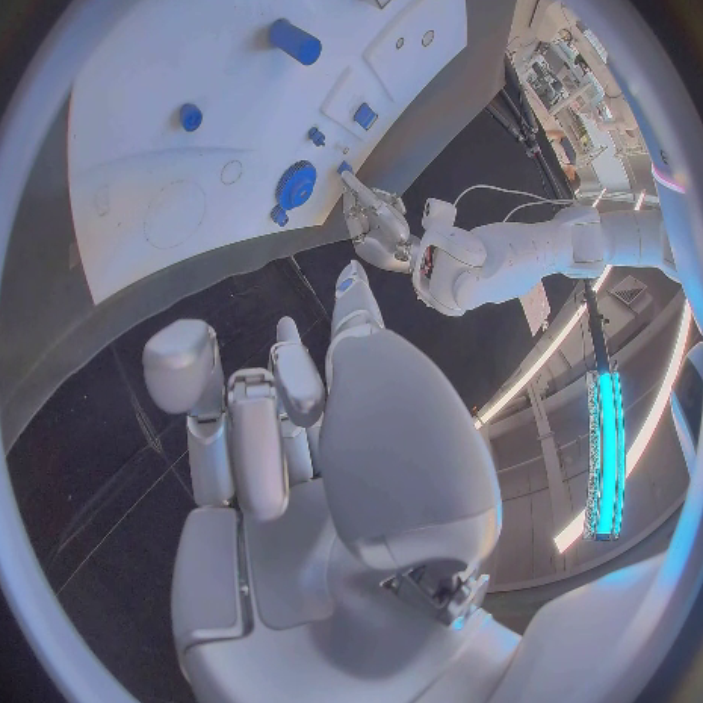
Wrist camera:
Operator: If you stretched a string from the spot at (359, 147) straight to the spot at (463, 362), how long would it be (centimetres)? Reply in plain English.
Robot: 105.5cm
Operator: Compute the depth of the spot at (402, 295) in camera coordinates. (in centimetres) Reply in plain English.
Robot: Close to 103.5cm.
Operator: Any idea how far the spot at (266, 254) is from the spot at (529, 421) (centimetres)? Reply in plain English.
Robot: Around 345.8cm.
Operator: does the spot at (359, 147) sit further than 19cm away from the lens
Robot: yes
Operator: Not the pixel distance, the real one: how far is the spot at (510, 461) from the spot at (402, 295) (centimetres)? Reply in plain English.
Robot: Best guess: 278.0cm.
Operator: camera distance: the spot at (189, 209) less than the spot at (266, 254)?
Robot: yes
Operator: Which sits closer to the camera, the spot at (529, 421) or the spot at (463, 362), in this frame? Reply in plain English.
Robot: The spot at (463, 362) is closer.
